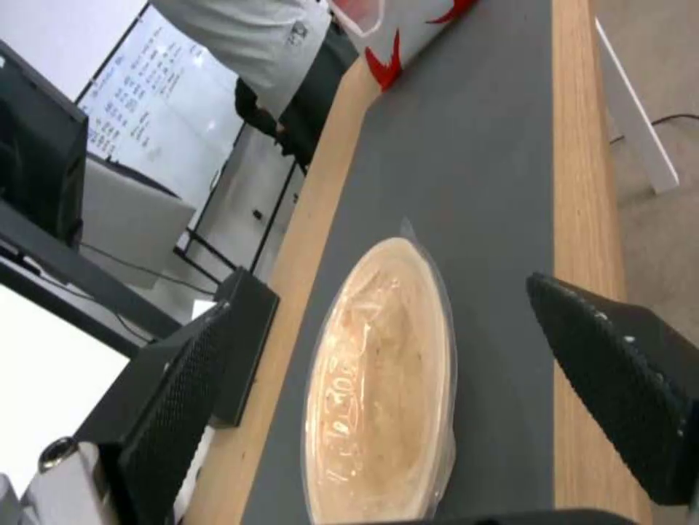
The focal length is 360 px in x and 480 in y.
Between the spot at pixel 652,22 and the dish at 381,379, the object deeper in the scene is the spot at pixel 652,22.
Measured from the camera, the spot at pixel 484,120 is 414 millimeters away.
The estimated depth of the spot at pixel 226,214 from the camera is 2991 millimeters.
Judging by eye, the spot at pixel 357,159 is 688 millimeters from the camera.
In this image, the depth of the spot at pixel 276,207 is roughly 3247 millimeters.
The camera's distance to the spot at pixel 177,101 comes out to 2540 millimeters.
